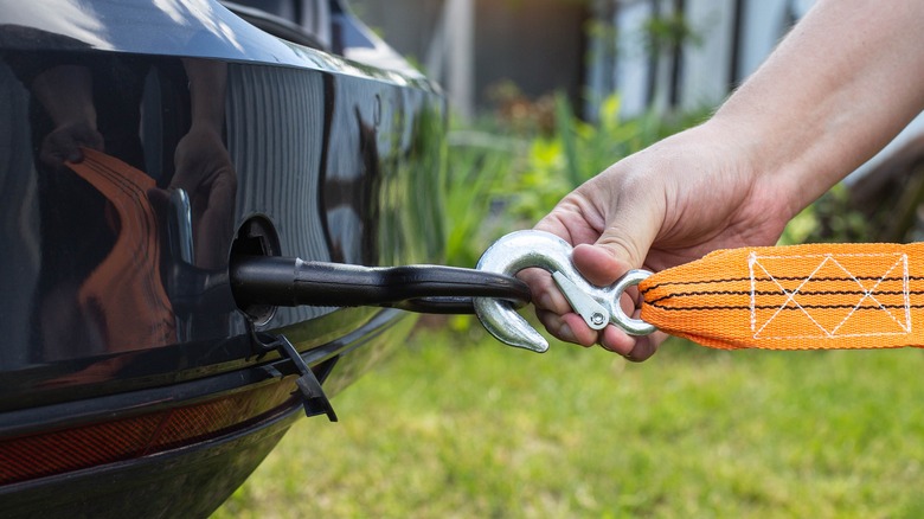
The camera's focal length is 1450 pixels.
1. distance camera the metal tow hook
76.0 cm
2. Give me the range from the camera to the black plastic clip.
70.0 cm
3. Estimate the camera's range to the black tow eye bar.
68.9 cm
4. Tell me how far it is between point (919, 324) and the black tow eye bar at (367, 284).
30.6 cm
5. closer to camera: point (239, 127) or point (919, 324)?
point (239, 127)
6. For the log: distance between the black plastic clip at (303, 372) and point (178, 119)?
13.7 cm
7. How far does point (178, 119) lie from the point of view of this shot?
65.1 cm
